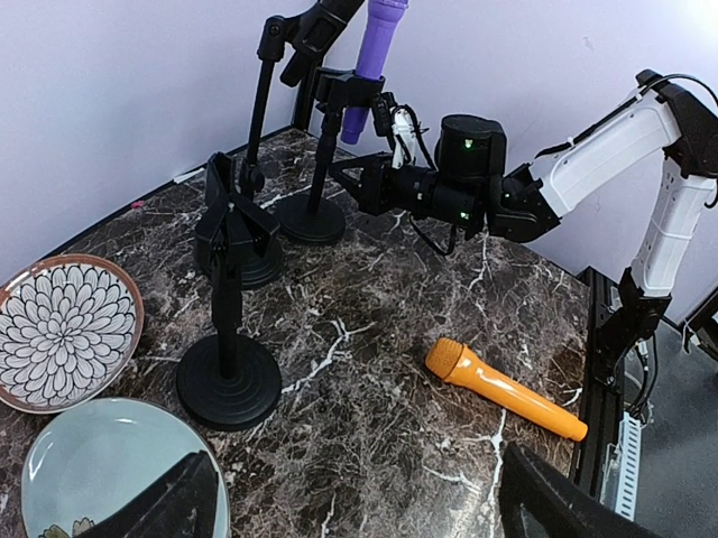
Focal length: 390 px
Question: how far is the patterned plate @ (71, 311) in front of gripper along the direction its pointing
Use centimetres. Leave out the unit.
Answer: 24.7

Question: Do I correct left or right to get aligned with the patterned plate @ (71, 311)?
Answer: left

Question: Left of the end effector or right of it, where's the orange microphone @ (452, 361)?
Answer: right

Question: Compute the distance along the gripper's forward axis from the finger tips to the orange microphone @ (452, 361). Use centimetres. Leave out the unit.
Answer: 26.8

